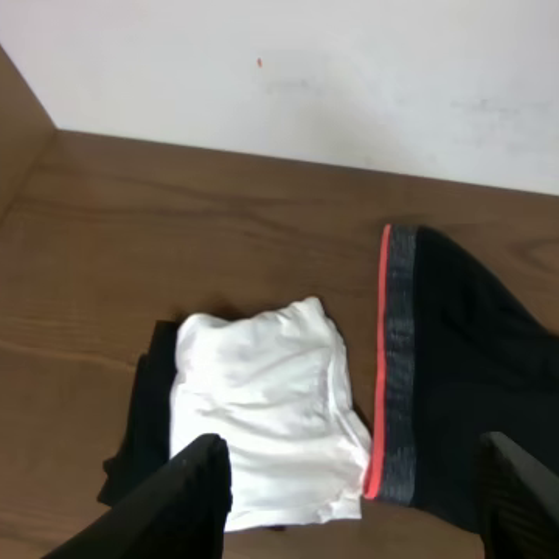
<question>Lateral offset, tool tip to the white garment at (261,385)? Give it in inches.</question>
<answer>left 3.7 inches</answer>
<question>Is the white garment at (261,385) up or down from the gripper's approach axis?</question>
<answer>down</answer>
